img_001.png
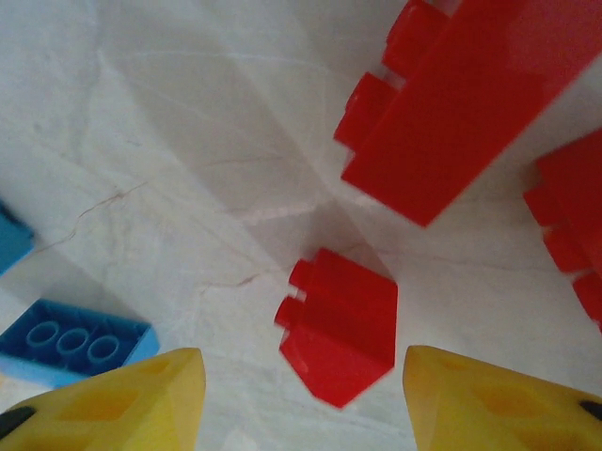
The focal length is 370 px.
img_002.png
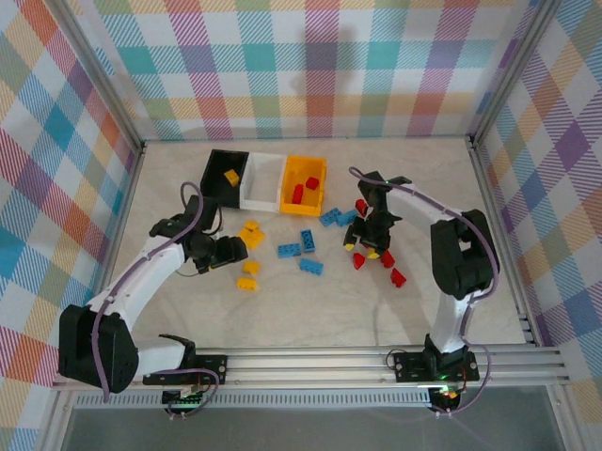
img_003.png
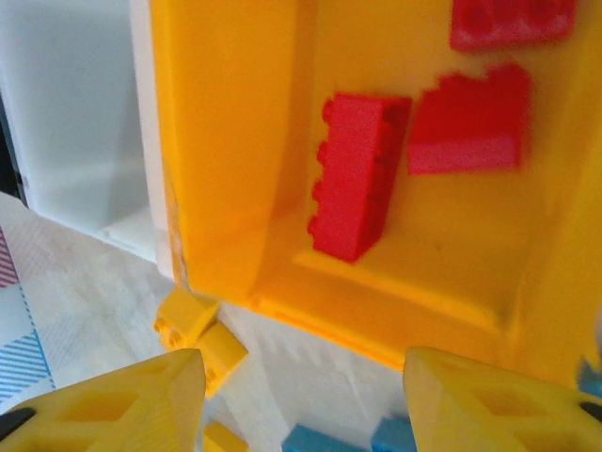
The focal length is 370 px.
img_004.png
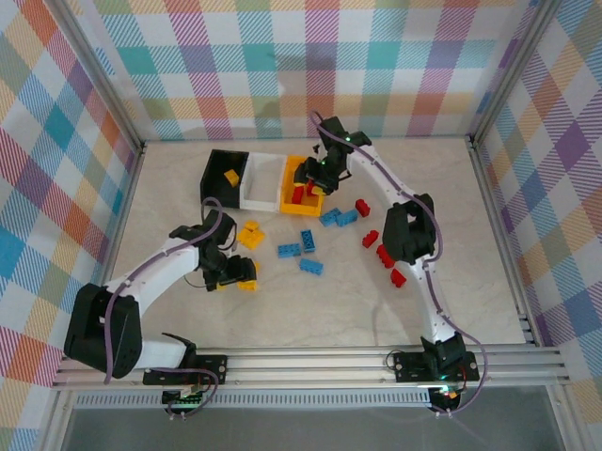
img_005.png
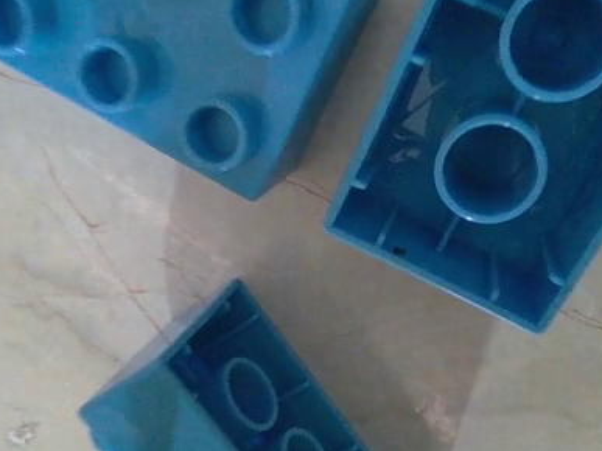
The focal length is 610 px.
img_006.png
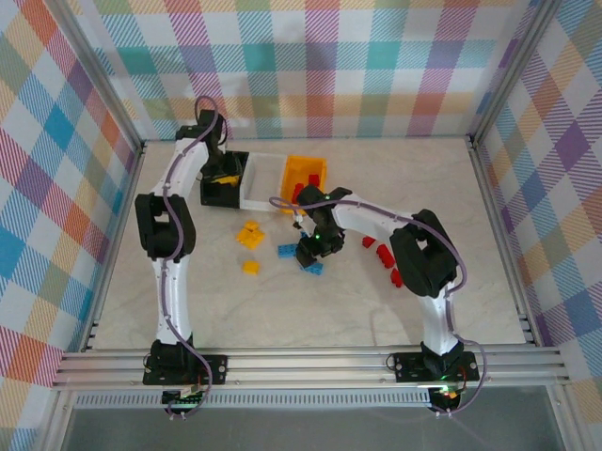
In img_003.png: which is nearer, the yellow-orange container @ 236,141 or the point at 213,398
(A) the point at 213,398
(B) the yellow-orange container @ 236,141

B

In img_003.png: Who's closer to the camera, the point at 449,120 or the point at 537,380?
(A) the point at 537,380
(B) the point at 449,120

A

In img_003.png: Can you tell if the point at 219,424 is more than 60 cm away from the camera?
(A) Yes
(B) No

B

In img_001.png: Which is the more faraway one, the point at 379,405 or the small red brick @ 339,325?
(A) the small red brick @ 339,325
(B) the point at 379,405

B

